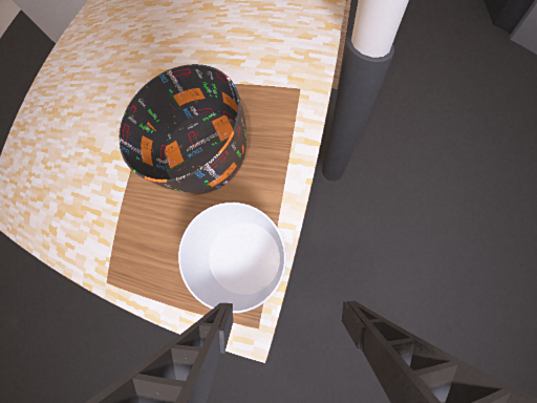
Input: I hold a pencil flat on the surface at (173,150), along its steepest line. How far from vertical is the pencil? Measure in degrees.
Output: 90
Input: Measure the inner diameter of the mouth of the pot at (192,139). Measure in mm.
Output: 163
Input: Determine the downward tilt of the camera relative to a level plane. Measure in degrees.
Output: 76
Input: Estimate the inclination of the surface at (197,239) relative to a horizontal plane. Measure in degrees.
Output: 83
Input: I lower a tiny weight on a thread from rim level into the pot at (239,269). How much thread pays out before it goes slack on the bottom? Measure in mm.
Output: 76
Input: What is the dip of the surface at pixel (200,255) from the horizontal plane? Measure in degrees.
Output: 77
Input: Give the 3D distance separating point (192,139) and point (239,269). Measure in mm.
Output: 218
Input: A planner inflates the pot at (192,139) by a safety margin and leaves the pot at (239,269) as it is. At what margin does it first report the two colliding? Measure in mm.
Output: 35
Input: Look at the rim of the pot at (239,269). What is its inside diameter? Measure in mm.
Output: 122
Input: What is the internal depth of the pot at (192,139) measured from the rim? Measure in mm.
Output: 108
